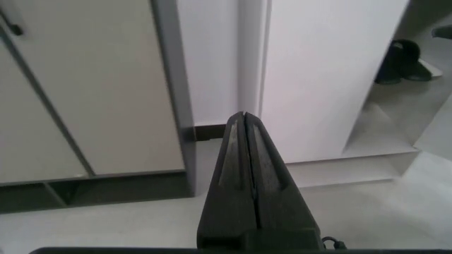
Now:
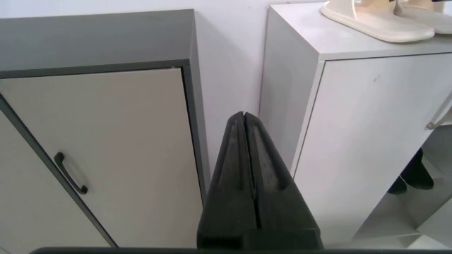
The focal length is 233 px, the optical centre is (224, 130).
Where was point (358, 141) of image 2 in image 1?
out of view
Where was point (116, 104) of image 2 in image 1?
out of view
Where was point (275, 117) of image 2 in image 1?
out of view
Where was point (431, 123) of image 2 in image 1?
out of view
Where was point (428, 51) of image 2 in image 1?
out of view
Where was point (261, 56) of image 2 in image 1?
out of view
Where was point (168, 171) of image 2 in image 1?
out of view
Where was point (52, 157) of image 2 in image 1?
out of view
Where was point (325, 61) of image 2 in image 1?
out of view
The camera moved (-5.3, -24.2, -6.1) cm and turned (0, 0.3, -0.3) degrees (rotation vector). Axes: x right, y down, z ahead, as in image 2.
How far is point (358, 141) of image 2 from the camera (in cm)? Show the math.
Same point in image 1: out of view, so can't triangulate
Depth ≈ 33.4 cm
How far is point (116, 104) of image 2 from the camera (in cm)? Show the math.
Same point in image 1: out of view, so can't triangulate
Depth ≈ 27.0 cm
